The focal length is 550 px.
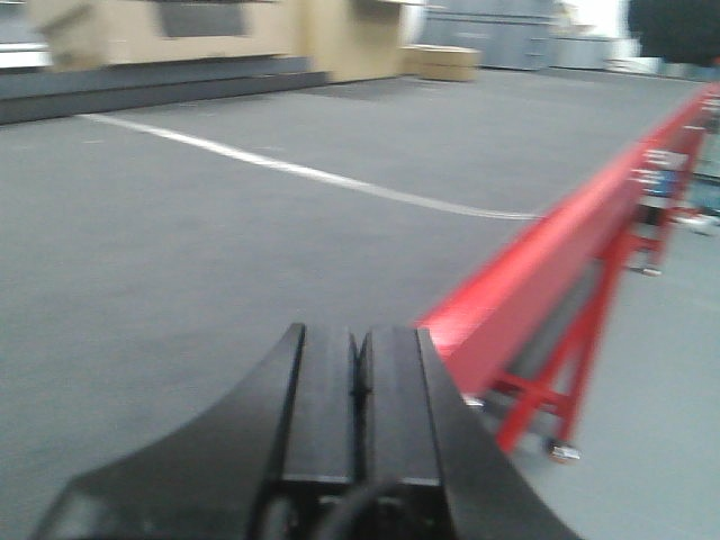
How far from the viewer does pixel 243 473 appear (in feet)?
0.231

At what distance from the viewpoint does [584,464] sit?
1316 mm

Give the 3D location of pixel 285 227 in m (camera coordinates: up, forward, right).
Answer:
(0.016, 0.556, -0.062)

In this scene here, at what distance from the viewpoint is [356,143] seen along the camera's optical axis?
927 mm

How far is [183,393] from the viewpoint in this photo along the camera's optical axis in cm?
30.6

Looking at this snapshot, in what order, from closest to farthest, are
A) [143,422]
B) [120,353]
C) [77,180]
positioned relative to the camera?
[143,422] < [120,353] < [77,180]

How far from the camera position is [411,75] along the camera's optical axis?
69.15 inches

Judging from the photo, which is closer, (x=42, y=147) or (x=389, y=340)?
(x=389, y=340)

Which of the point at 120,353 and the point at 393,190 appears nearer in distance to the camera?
the point at 120,353

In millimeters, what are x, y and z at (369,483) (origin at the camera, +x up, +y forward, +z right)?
(-33, 78, 3)

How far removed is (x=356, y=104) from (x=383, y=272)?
885 millimetres

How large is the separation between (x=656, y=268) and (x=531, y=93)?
1270mm

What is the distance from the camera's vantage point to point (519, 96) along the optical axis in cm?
152.0

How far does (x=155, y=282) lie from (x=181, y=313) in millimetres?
73

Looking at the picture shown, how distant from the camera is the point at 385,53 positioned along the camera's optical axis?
1.603 m

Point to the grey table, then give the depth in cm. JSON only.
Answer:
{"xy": [170, 281], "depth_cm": 44.5}

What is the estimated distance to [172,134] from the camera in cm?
93.1

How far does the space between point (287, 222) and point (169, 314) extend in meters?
0.213
